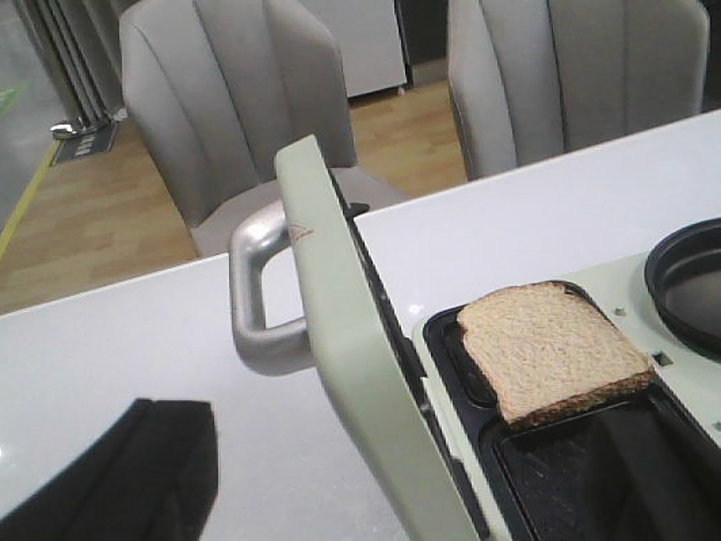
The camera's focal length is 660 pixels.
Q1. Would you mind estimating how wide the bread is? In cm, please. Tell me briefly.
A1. Something like 10.1 cm.

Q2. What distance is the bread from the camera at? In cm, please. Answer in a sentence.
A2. The depth is 46.8 cm.

